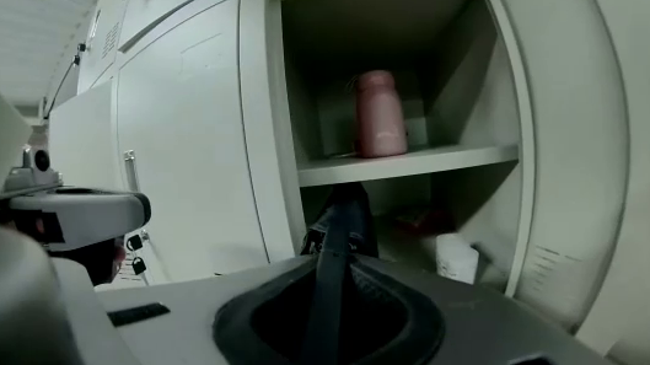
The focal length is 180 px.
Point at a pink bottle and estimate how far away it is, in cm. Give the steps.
Position in the image: (379, 113)
Opposite edges: (355, 115), (402, 113)
Span in pixels = √((402 - 355)² + (115 - 113)²) = 47 px
True span ≈ 7.2 cm
Distance from the camera = focal length × true span / span in pixels = 180 × 7.2 / 47 = 27.6 cm
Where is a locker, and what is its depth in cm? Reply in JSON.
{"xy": [431, 35], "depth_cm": 31.3}
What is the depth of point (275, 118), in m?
0.164
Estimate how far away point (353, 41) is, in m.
0.322
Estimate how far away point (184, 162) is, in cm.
17.5
